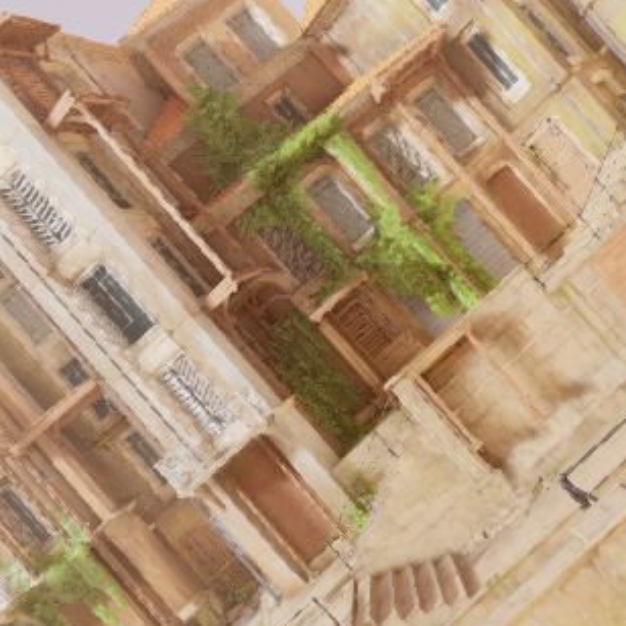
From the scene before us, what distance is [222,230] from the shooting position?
22025mm

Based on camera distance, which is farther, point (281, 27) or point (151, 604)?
point (281, 27)

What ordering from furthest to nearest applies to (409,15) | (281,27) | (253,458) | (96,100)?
(281,27), (409,15), (96,100), (253,458)

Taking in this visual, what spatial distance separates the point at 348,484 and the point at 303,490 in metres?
1.34

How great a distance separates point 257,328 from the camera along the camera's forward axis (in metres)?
22.6

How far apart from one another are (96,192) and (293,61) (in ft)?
32.0

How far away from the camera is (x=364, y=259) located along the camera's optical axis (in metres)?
22.3

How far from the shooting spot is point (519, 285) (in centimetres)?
1705

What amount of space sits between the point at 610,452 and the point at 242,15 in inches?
854

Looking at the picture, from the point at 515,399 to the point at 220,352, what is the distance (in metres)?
8.81

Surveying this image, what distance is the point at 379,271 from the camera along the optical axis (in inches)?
883

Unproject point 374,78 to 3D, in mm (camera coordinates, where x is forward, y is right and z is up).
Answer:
(21648, 2178, 7873)

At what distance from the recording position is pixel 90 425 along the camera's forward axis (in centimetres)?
2651

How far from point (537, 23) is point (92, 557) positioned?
82.4 ft

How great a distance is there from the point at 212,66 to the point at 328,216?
27.5ft

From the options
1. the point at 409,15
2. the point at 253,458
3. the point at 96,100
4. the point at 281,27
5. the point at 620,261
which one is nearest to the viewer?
the point at 620,261

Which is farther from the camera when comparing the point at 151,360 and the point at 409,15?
the point at 409,15

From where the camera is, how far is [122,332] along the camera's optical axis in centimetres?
2115

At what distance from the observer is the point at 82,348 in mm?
20760

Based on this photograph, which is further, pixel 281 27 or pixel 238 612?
pixel 281 27

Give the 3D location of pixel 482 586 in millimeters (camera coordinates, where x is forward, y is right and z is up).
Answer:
(14057, 3808, -6041)

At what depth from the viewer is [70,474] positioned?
2445cm

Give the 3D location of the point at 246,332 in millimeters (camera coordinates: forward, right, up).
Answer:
(22465, -2102, -642)
